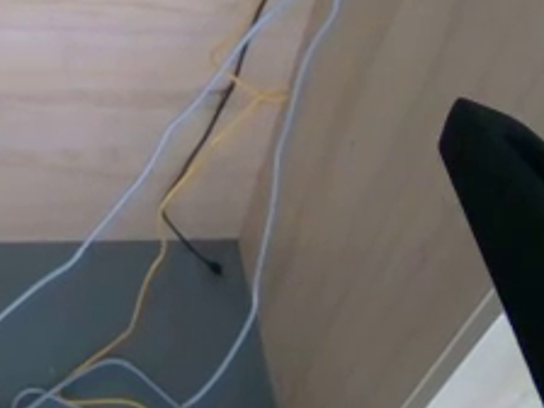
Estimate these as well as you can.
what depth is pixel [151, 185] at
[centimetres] ~118.3 centimetres.
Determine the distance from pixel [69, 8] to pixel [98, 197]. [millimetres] ~335 millimetres.
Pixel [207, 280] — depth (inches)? ~49.2 inches.
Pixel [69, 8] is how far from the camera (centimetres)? ~92.8 centimetres.
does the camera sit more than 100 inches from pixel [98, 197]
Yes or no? No.
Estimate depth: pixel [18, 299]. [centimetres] ~115.1 centimetres.
